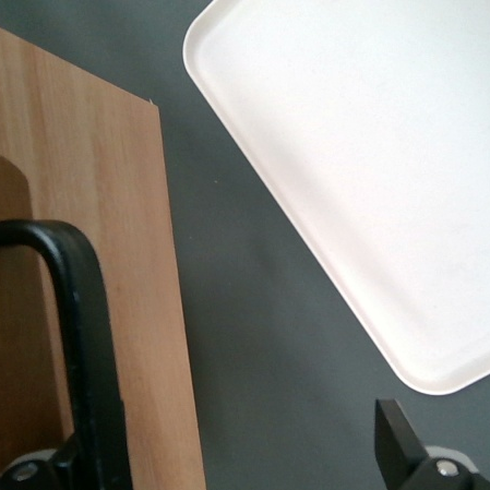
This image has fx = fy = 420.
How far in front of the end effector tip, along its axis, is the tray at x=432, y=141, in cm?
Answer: 18.9 centimeters
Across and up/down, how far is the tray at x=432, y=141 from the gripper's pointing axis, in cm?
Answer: Right by 13.3 centimeters, up by 12.5 centimeters
